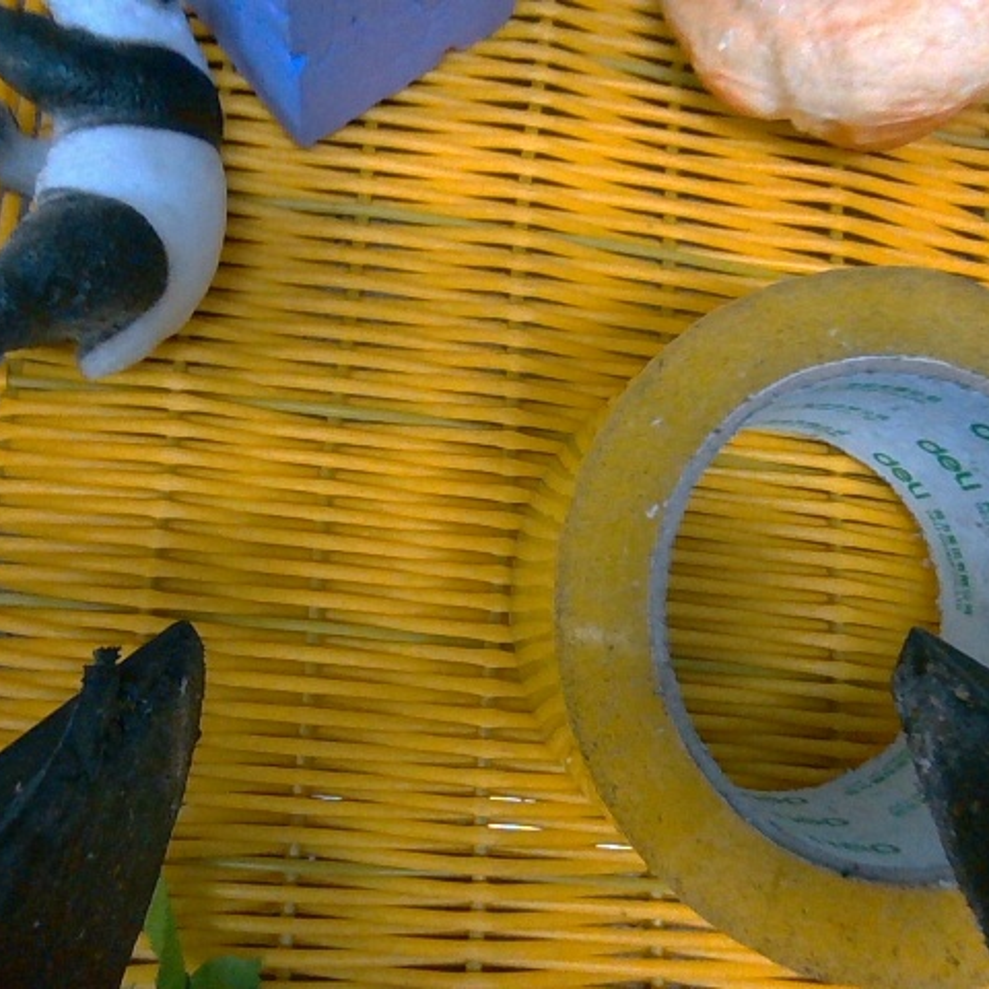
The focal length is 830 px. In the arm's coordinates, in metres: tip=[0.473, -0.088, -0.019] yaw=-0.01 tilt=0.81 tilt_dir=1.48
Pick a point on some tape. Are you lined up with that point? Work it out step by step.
Tape: pixel (944, 382)
Spot straight below the gripper: (483, 691)
Offset right in the image ~ 0.067 m
Offset up in the image ~ 0.047 m
Image right, in the arm's axes = (cos(yaw), sin(yaw)) = (cos(-0.01), sin(-0.01)) = (1.000, -0.010)
Image up, in the arm's axes = (-sin(yaw), cos(yaw)) = (0.010, 1.000)
Move = offset right * image right + offset up * image up = 0.067 * (1.000, -0.010) + 0.047 * (0.010, 1.000) = (0.067, 0.046) m
Target = tip + move = (0.473, -0.088) + (0.067, 0.046) = (0.540, -0.042) m
Distance to move = sqrt(0.067**2 + 0.046**2) = 0.081 m
Lined up (within 0.02 m)? 0.081 >= 0.02, so no
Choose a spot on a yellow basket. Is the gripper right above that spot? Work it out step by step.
Yellow basket: pixel (308, 483)
Spot straight below the gripper: (483, 691)
Offset right in the image ~ -0.036 m
Offset up in the image ~ 0.041 m
Image right, in the arm's axes = (cos(yaw), sin(yaw)) = (cos(-0.01), sin(-0.01)) = (1.000, -0.010)
Image up, in the arm's axes = (-sin(yaw), cos(yaw)) = (0.010, 1.000)
Move = offset right * image right + offset up * image up = -0.036 * (1.000, -0.010) + 0.041 * (0.010, 1.000) = (-0.036, 0.041) m
Target = tip + move = (0.473, -0.088) + (-0.036, 0.041) = (0.437, -0.047) m
Distance to move = sqrt((-0.036)**2 + 0.041**2) = 0.055 m
Lined up (within 0.02 m)? 0.055 >= 0.02, so no
